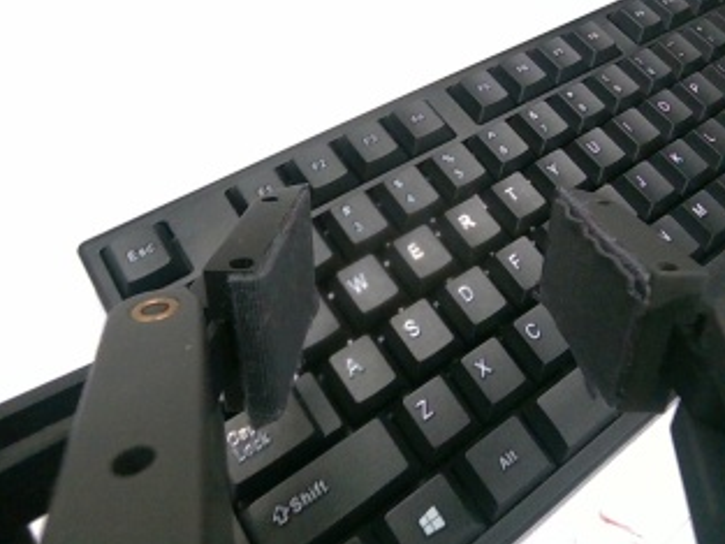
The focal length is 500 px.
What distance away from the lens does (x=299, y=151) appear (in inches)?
6.29

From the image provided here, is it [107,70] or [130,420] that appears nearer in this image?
[130,420]

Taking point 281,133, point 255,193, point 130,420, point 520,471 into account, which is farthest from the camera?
point 281,133

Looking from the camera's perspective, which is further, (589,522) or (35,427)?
(589,522)

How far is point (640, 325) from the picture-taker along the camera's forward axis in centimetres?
7.6

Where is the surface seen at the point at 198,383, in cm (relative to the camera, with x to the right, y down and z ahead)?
(-2.1, 1.4, 6.5)

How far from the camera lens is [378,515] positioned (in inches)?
4.59

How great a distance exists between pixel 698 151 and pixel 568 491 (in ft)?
0.417

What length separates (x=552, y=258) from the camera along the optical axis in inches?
4.14

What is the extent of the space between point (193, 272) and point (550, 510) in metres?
0.112

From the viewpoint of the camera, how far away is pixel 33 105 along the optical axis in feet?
0.613

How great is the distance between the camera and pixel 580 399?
0.421 feet

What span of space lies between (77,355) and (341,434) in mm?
80

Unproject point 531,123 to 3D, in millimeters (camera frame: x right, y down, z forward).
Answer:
(57, -50, 167)

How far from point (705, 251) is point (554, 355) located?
69mm

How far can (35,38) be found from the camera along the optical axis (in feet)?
0.662

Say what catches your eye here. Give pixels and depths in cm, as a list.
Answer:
- keyboard (647,109): 17.5 cm

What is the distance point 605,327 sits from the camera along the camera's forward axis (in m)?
0.086
